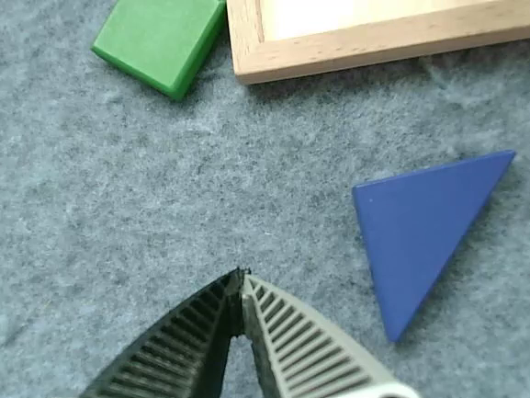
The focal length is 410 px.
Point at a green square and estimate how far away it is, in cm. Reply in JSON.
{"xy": [159, 40], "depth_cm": 13.5}
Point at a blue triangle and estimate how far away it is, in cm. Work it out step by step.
Pixel: (416, 215)
Opposite edges: (357, 185), (455, 247)
Size in pixels = sqrt((455 - 357)^2 + (247 - 185)^2) = 116 px
True size: about 3.2 cm
Distance from the camera = focal length * true size / size in pixels = 410 * 3.2 / 116 = 11.3 cm
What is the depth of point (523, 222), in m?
0.122
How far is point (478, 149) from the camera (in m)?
0.126
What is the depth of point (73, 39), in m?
0.152
